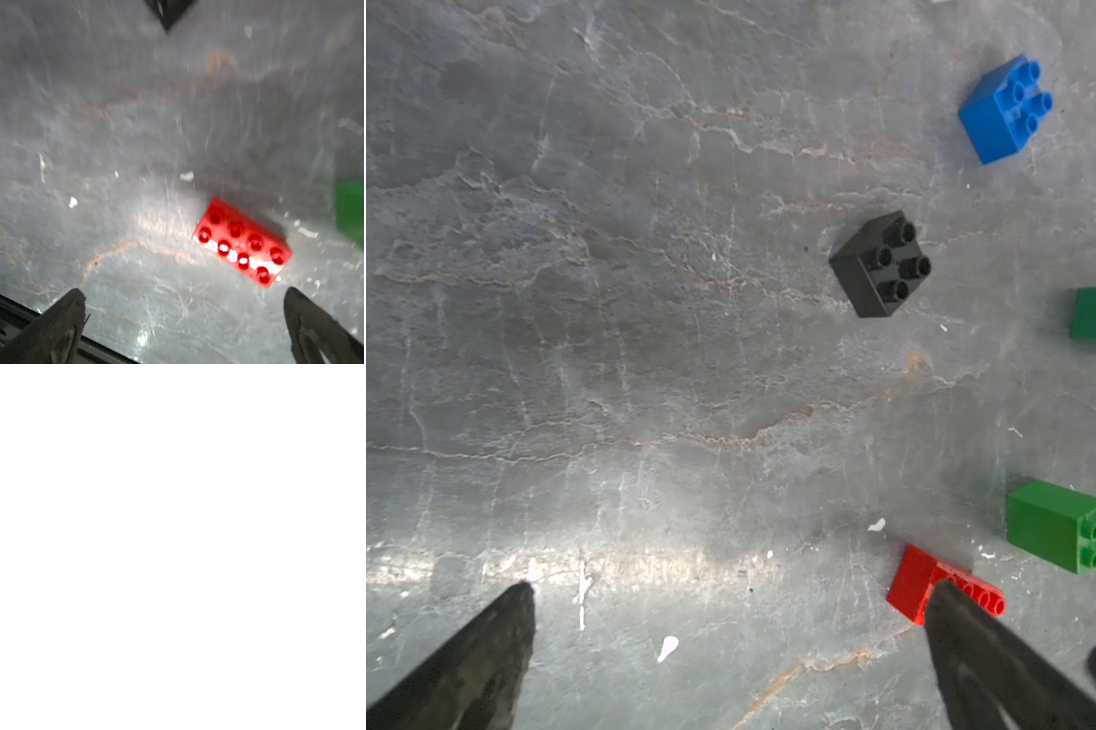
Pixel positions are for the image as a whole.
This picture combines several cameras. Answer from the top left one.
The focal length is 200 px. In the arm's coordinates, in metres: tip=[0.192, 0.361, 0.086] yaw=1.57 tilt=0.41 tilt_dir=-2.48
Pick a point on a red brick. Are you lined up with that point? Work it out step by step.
Red brick: pixel (243, 241)
Going straight down, the gripper lands at: (205, 245)
Offset right in the picture ≈ 0.026 m
Offset up in the picture ≈ 0.004 m
Picture right, in the arm's axes = (cos(yaw), sin(yaw)) = (cos(1.57), sin(1.57)) = (0.001, 1.000)
Picture up, in the arm's axes = (-sin(yaw), cos(yaw)) = (-1.000, 0.001)
Move = offset right × picture right + offset up × picture up = 0.026 × (0.001, 1.000) + 0.004 × (-1.000, 0.001) = (-0.004, 0.026) m
Goal = tip + move = (0.192, 0.361) + (-0.004, 0.026) = (0.188, 0.387) m
Distance to move = √((-0.004)² + 0.026²) = 0.026 m
Lined up (within 0.02 m)? 0.026 ≥ 0.02, so no
